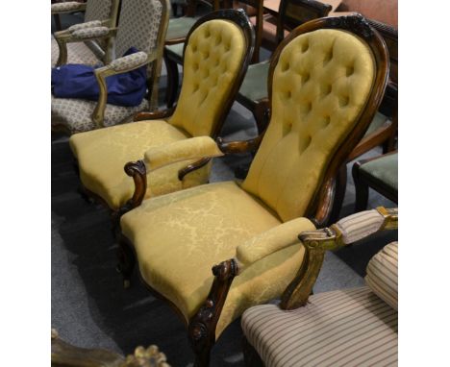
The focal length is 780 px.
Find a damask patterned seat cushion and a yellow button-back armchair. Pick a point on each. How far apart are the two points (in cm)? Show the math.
Damask patterned seat cushion: at (209, 243), depth ≈ 258.9 cm
Yellow button-back armchair: at (166, 127), depth ≈ 329.4 cm
Gap across the image ≈ 47.6 cm
Depth gap = 329.4 - 258.9 = 70.5 cm
Straight-line distance = √(gap across the image² + depth gap²) = √(47.6² + 70.5²) = 85.1 cm
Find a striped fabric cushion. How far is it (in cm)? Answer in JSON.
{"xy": [385, 274], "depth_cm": 236.7}
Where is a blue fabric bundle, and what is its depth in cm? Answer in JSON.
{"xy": [89, 87], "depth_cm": 349.9}
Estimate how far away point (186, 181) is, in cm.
305.0
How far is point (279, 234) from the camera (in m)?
2.426
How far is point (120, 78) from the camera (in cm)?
355.2
